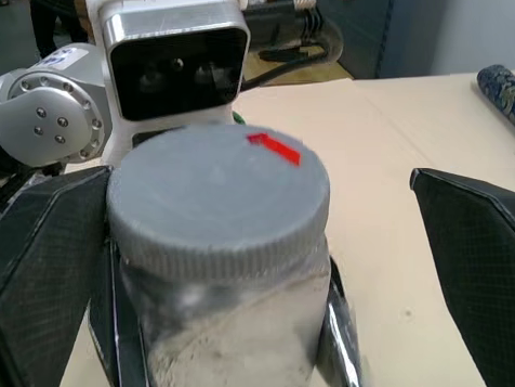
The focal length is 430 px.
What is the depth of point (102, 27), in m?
0.12
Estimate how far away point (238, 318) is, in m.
0.08
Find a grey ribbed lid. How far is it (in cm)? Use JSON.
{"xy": [207, 205], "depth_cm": 8.2}
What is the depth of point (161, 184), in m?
0.09
